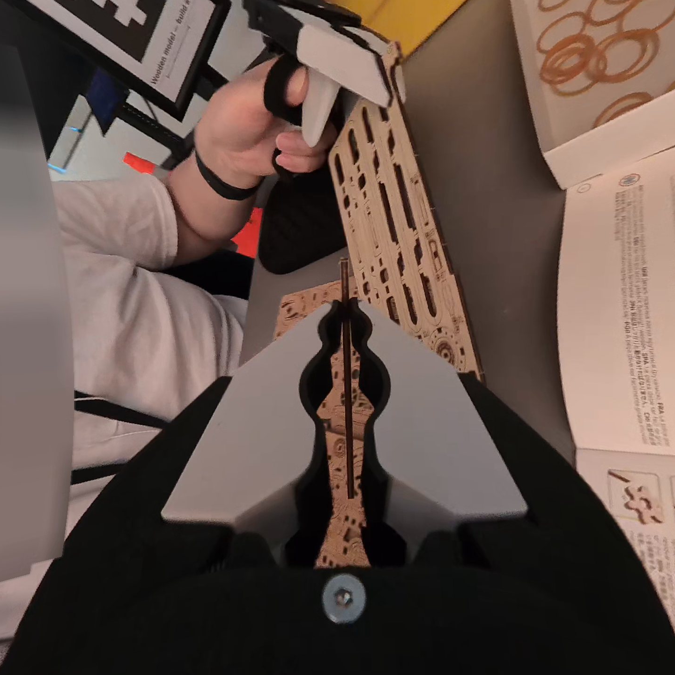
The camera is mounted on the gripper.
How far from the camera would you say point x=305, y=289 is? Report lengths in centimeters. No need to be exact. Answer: I'd estimate 36 centimeters.
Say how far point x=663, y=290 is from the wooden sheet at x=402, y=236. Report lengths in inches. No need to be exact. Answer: 4 inches
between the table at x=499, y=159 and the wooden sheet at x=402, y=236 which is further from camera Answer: Looks like the table.
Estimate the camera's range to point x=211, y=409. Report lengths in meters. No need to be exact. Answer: It's about 0.09 meters away.
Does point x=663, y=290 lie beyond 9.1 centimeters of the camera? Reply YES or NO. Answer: YES.
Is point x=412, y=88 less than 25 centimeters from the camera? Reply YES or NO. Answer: NO.
